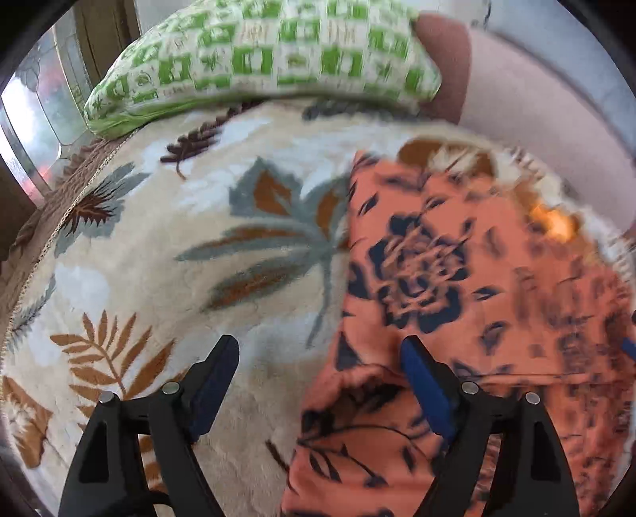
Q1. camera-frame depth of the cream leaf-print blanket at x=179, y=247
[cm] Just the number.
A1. 16.0

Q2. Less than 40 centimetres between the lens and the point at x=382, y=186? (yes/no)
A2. Yes

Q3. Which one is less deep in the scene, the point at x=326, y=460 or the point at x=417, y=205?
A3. point at x=326, y=460

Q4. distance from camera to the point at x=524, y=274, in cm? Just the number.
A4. 14.3

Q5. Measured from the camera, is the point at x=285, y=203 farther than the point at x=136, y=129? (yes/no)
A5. No

